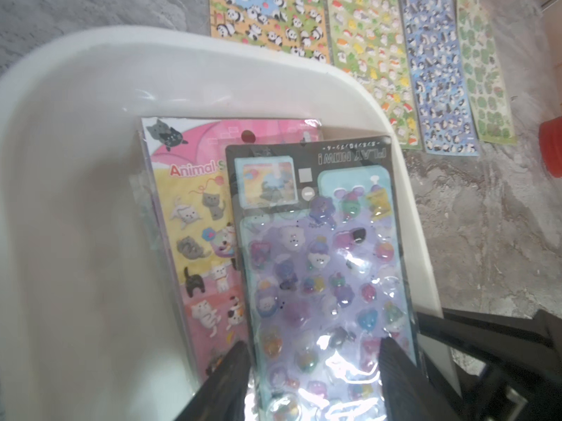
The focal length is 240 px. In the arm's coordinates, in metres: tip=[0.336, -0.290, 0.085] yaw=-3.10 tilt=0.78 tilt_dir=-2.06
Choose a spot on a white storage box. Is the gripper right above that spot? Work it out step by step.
White storage box: at (90, 344)
Where the gripper would land: (296, 333)
Error right in the picture ≈ -0.090 m
Error up in the picture ≈ -0.006 m
Picture right, in the arm's axes = (cos(yaw), sin(yaw)) = (cos(-3.10), sin(-3.10)) = (-0.999, -0.042)
Picture up, in the arm's axes = (-sin(yaw), cos(yaw)) = (0.042, -0.999)
Move = error right × picture right + error up × picture up = -0.090 × (-0.999, -0.042) + (-0.006) × (0.042, -0.999) = (0.090, 0.010) m
New position = tip + move = (0.336, -0.290) + (0.090, 0.010) = (0.426, -0.280) m
Distance to move = √(0.090² + 0.010²) = 0.091 m
Lined up (within 0.02 m)? 0.091 ≥ 0.02, so no
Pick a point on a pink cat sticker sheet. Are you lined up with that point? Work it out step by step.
Pink cat sticker sheet: at (185, 144)
Where the gripper would land: (296, 333)
Error right in the picture ≈ -0.054 m
Error up in the picture ≈ 0.081 m
Picture right, in the arm's axes = (cos(yaw), sin(yaw)) = (cos(-3.10), sin(-3.10)) = (-0.999, -0.042)
Picture up, in the arm's axes = (-sin(yaw), cos(yaw)) = (0.042, -0.999)
Move = error right × picture right + error up × picture up = -0.054 × (-0.999, -0.042) + 0.081 × (0.042, -0.999) = (0.057, -0.079) m
New position = tip + move = (0.336, -0.290) + (0.057, -0.079) = (0.393, -0.369) m
Distance to move = √(0.057² + (-0.079)²) = 0.097 m
Lined up (within 0.02 m)? 0.097 ≥ 0.02, so no
